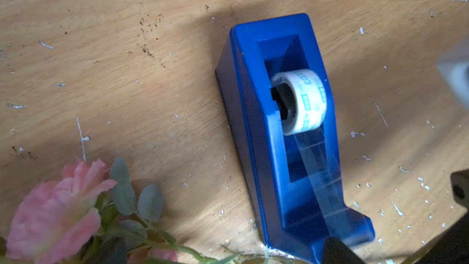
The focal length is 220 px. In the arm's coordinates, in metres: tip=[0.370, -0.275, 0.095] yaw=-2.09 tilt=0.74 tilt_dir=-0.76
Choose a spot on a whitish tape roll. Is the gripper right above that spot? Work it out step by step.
Whitish tape roll: pixel (299, 86)
Where the gripper would land: (196, 218)
Offset right in the image: about 0.050 m
Offset up in the image: about 0.076 m
Image right, in the arm's axes = (cos(yaw), sin(yaw)) = (cos(-2.09), sin(-2.09)) = (-0.496, -0.868)
Image up, in the arm's axes = (-sin(yaw), cos(yaw)) = (0.868, -0.496)
Move = offset right * image right + offset up * image up = 0.050 * (-0.496, -0.868) + 0.076 * (0.868, -0.496) = (0.041, -0.081) m
Goal = tip + move = (0.370, -0.275) + (0.041, -0.081) = (0.411, -0.356) m
Length of the move = sqrt(0.041^2 + (-0.081)^2) = 0.091 m
Lined up (within 0.02 m)? 0.091 >= 0.02, so no
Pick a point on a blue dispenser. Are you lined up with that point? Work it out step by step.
Blue dispenser: pixel (291, 166)
Where the gripper would land: (196, 218)
Offset right in the image: about 0.055 m
Offset up in the image: about 0.035 m
Image right, in the arm's axes = (cos(yaw), sin(yaw)) = (cos(-2.09), sin(-2.09)) = (-0.496, -0.868)
Image up, in the arm's axes = (-sin(yaw), cos(yaw)) = (0.868, -0.496)
Move = offset right * image right + offset up * image up = 0.055 * (-0.496, -0.868) + 0.035 * (0.868, -0.496) = (0.003, -0.065) m
Goal = tip + move = (0.370, -0.275) + (0.003, -0.065) = (0.373, -0.340) m
Length of the move = sqrt(0.003^2 + (-0.065)^2) = 0.065 m
Lined up (within 0.02 m)? 0.065 >= 0.02, so no
